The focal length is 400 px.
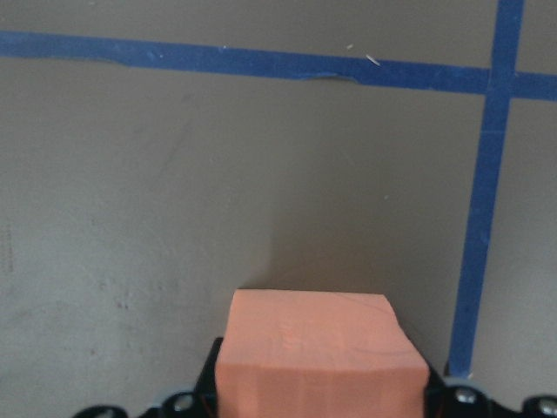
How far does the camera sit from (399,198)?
0.162 meters

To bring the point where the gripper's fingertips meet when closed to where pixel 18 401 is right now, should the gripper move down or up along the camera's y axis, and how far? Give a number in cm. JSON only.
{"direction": "down", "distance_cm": 2.7}

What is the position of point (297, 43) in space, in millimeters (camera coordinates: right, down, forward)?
(7, -64, 153)

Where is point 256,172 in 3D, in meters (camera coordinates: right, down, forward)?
(-0.009, -0.015, 0.161)

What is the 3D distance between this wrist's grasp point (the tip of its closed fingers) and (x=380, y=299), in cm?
3.6

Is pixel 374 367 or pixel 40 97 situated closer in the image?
pixel 374 367

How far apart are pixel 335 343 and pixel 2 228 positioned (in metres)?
0.142

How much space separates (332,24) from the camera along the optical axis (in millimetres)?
152

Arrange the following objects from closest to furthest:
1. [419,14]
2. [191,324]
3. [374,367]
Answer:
[374,367] < [419,14] < [191,324]

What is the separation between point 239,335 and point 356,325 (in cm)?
4.1

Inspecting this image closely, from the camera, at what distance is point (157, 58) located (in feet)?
0.508

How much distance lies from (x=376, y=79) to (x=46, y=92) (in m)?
0.128

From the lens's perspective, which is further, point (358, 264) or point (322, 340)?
point (358, 264)

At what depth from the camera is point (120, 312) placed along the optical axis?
17.1cm

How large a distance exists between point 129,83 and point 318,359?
122mm

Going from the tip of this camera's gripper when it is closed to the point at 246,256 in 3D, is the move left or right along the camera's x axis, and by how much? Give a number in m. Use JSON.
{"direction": "left", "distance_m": 0.026}

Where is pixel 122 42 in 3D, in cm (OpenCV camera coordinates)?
(-6.0, -6.4, 15.4)

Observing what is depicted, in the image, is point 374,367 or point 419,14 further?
point 419,14

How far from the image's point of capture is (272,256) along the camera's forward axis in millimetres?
166

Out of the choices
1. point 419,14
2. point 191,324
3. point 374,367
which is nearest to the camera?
point 374,367

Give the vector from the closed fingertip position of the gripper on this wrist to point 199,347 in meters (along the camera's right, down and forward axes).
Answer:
(-0.046, 0.001, 0.013)

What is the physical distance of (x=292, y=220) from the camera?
16.4 cm

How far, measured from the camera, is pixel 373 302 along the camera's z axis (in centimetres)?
16.0

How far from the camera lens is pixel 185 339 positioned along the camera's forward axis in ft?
0.566

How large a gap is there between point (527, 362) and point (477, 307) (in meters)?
0.034

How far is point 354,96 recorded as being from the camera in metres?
0.156

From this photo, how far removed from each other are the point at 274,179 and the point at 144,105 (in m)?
0.059
